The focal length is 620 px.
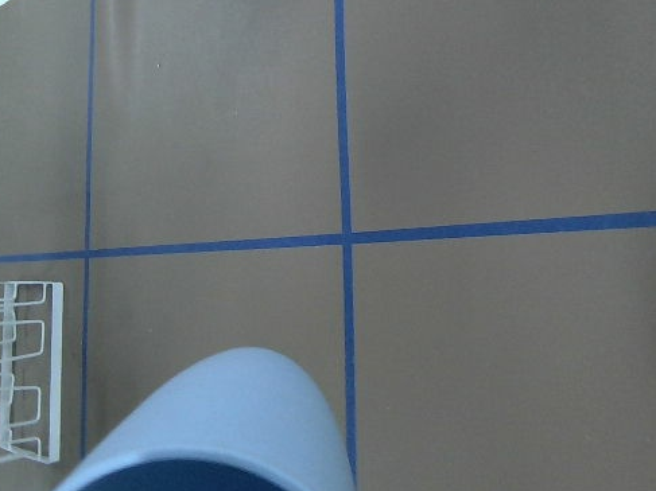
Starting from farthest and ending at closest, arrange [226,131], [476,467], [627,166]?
[226,131] > [476,467] > [627,166]

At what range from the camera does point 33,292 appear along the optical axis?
0.816 meters

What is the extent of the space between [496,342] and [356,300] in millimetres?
128

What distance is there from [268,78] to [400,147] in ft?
0.562

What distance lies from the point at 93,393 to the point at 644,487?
1.954 feet

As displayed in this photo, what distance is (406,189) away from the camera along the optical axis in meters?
0.522

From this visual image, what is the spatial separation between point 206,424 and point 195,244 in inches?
21.18

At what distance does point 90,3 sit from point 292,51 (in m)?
0.356

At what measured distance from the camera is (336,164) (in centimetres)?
56.0

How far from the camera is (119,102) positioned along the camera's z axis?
2.481 feet

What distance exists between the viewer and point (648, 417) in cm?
40.8

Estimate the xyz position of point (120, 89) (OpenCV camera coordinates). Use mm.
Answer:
(-257, -194, 755)

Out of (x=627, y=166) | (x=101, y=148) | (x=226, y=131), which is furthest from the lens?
(x=101, y=148)

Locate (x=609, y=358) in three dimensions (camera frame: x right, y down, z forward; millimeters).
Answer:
(187, 75, 423)

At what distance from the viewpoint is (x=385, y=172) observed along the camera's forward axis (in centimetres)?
53.4

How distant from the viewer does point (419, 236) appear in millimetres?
512

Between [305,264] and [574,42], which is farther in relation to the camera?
[305,264]

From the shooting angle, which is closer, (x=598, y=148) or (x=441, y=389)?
(x=598, y=148)

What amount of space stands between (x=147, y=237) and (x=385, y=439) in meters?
0.362

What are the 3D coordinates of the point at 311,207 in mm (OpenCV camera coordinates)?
(-15, -35, 576)

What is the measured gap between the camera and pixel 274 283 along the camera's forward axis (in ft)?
1.989

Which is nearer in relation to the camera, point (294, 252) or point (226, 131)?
point (294, 252)

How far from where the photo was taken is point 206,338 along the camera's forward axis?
652 mm
